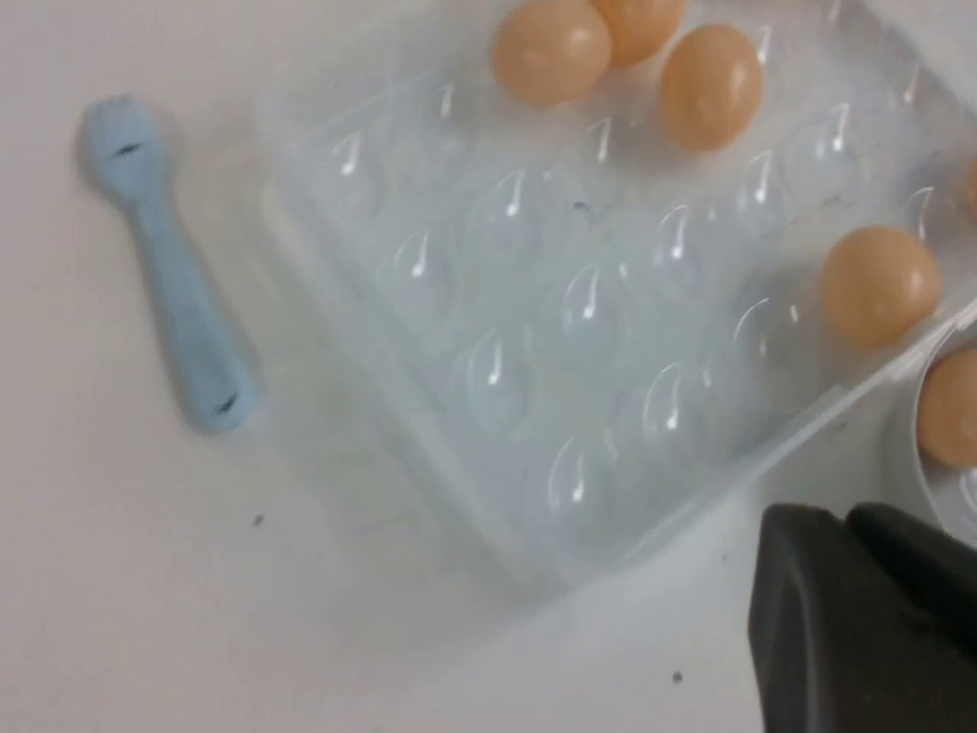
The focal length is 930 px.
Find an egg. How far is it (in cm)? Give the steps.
Position in the image: (880, 289)
Endpoints: (840, 240), (911, 328)
Apparent size = sqrt((911 - 840)^2 + (328 - 240)^2) = 113 px
Actual size: about 4.6 cm
Depth = focal length * actual size / apparent size = 930 * 4.6 / 113 = 37.9 cm
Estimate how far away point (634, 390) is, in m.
0.37
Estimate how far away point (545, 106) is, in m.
0.41
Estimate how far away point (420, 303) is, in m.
0.38
